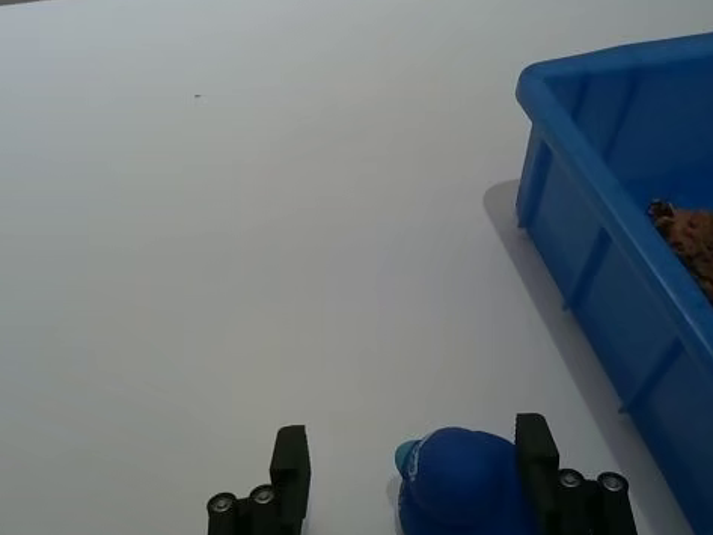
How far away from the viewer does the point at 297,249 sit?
0.262m

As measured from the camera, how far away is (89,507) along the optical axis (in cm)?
20.0

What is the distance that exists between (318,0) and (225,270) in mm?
223

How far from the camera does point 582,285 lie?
22.2 centimetres

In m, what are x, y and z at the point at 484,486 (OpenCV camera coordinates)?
(0.034, 0.058, 0.158)

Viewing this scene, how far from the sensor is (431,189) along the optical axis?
0.929 feet

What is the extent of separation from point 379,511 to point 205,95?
23.3 centimetres

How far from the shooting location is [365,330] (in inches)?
9.38

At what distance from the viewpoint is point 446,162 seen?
0.295 meters

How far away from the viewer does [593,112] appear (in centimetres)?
23.5

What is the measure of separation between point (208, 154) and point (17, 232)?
0.092 m

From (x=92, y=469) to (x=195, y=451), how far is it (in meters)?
0.034

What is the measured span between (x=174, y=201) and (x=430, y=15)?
0.692 feet

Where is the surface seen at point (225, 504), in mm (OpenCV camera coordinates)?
(-34, 62, 160)

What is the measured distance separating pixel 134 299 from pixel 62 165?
9.4 centimetres

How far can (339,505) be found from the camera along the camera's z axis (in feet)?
0.656

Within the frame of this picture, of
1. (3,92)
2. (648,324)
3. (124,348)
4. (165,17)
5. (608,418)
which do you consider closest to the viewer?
(648,324)

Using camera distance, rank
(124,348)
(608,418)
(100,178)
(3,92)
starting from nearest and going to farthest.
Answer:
(608,418), (124,348), (100,178), (3,92)

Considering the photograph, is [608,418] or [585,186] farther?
[608,418]

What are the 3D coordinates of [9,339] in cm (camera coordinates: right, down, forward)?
(-13.4, 2.8, 23.6)

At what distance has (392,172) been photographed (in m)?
0.290

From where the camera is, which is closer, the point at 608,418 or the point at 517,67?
the point at 608,418
